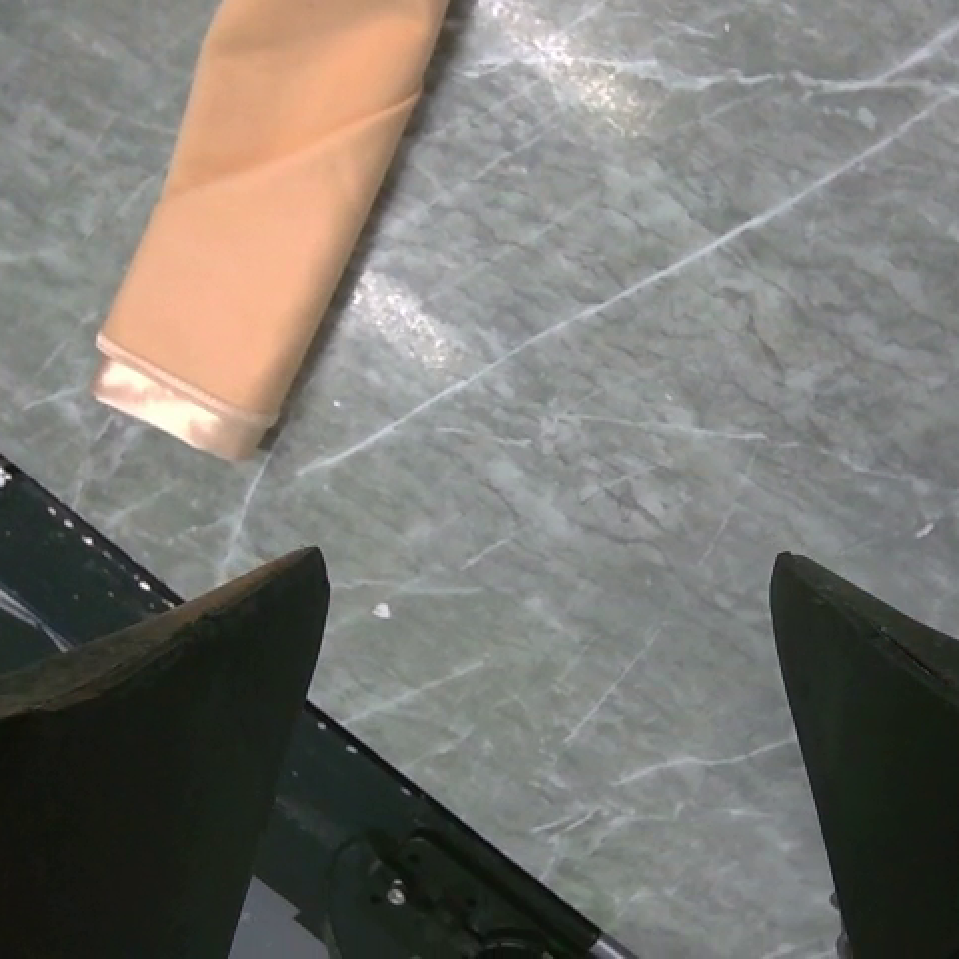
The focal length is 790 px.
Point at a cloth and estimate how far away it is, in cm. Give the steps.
Pixel: (306, 84)
Opposite edges: (172, 160), (354, 238)
Apparent size = sqrt((354 - 172)**2 + (238 - 160)**2) = 198 px
Real size ~ 8.5 cm
Distance from the camera = focal length * real size / apparent size = 790 * 8.5 / 198 = 33.9 cm
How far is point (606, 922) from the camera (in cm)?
43.1
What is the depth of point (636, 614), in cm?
38.0
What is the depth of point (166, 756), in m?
0.093
